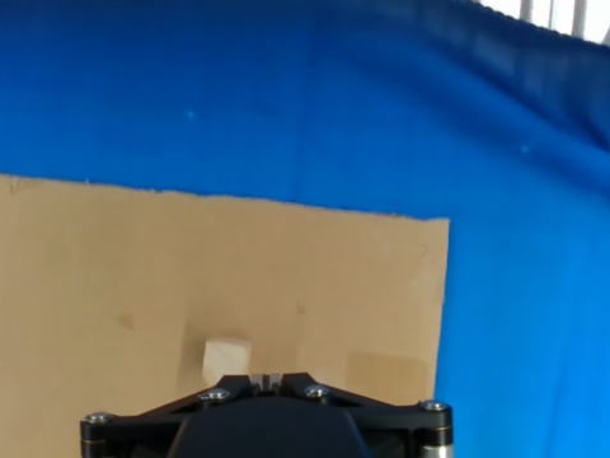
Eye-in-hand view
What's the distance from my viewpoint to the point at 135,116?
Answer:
About 0.458 metres.
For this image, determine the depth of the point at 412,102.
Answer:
About 0.454 metres.
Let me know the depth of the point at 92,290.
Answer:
About 0.446 metres.
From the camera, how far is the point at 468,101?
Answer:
About 0.452 metres.
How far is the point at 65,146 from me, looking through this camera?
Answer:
About 0.457 metres.
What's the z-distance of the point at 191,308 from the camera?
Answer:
About 0.445 metres.
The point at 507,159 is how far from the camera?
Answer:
About 0.451 metres.
